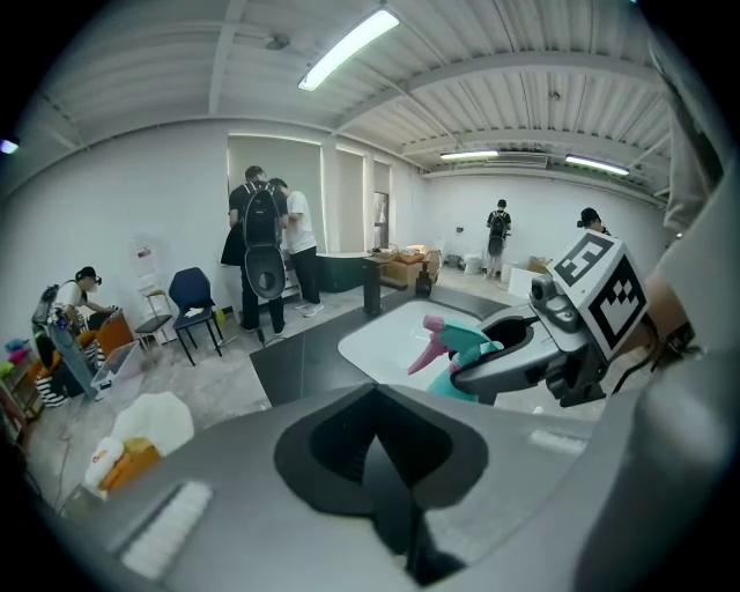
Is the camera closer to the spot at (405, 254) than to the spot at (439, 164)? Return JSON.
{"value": true}
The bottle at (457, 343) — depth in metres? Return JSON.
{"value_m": 0.16}
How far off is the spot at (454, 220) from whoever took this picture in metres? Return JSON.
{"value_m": 3.99}
